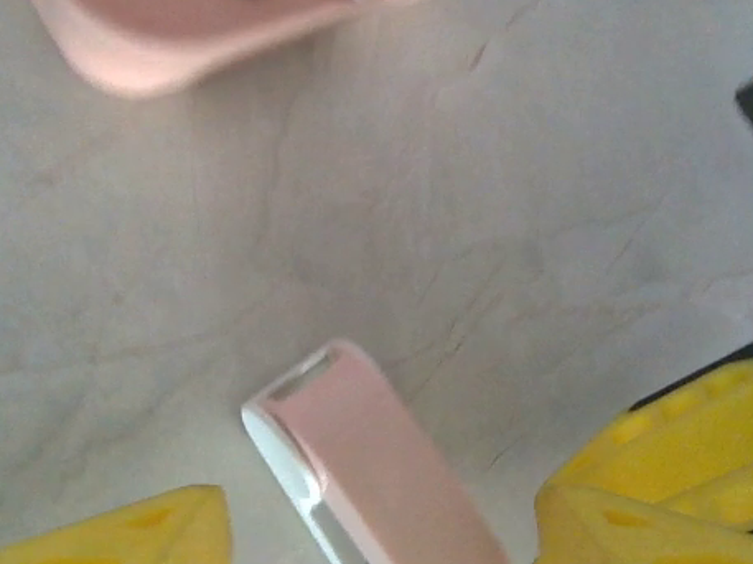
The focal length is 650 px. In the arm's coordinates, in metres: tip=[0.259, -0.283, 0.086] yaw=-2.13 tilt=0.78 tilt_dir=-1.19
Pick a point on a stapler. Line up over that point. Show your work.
Stapler: at (379, 497)
Spot straight below the gripper: (238, 463)
Error right in the image ≈ 0.018 m
Error up in the image ≈ -0.004 m
Image right, in the arm's axes = (cos(yaw), sin(yaw)) = (cos(-2.13), sin(-2.13)) = (-0.531, -0.848)
Image up, in the arm's axes = (-sin(yaw), cos(yaw)) = (0.848, -0.531)
Move = error right × image right + error up × image up = 0.018 × (-0.531, -0.848) + (-0.004) × (0.848, -0.531) = (-0.013, -0.013) m
Goal = tip + move = (0.259, -0.283) + (-0.013, -0.013) = (0.246, -0.296) m
Distance to move = √((-0.013)² + (-0.013)²) = 0.018 m
Lined up already (within 0.02 m)? 0.018 < 0.02, so yes
